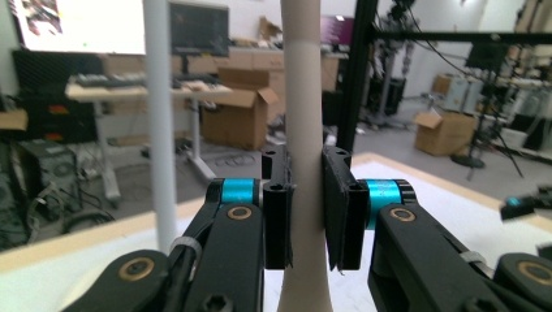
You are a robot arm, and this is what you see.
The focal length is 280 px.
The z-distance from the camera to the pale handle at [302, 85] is 9.8 cm.
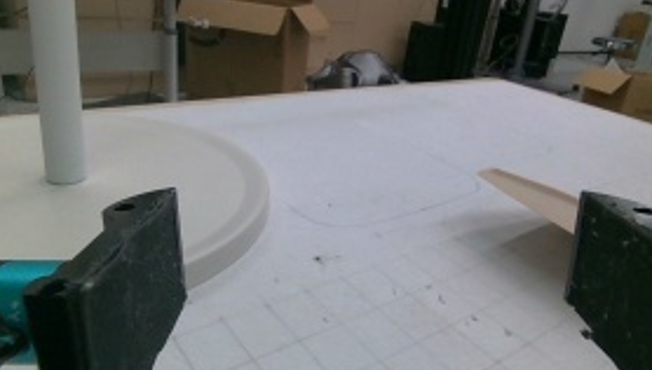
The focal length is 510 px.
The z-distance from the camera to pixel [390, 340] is 19.5 cm.
